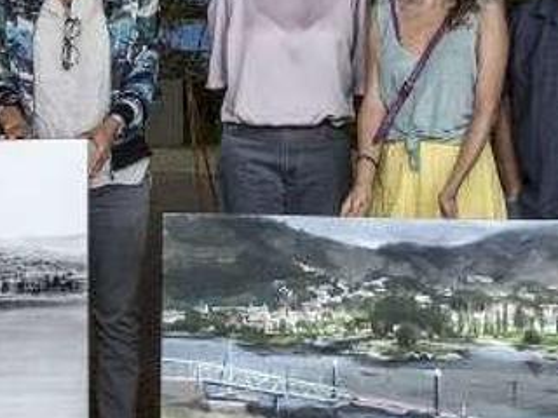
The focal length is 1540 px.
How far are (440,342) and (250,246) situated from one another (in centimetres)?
54

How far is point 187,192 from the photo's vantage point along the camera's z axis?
1260 centimetres

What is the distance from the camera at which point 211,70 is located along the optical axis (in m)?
4.41

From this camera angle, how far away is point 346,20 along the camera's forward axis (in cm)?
427

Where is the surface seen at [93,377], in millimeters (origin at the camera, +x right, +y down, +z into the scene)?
(-569, 516, 4723)

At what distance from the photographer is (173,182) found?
44.2 ft

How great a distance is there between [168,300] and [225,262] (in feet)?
0.61

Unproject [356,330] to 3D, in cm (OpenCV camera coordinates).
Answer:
(20, 31, 393)

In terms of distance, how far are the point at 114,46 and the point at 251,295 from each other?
2.65 ft

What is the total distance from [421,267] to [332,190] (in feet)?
1.87

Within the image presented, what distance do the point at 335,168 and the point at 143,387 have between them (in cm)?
194

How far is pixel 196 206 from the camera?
38.0ft

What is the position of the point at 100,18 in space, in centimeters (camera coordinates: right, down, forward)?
(-49, -52, 420)

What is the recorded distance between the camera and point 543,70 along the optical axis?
4277 millimetres

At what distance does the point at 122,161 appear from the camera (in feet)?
14.0

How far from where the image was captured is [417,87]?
4206 millimetres

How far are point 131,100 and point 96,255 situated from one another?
455 mm

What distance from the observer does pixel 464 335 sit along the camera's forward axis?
3.90 meters
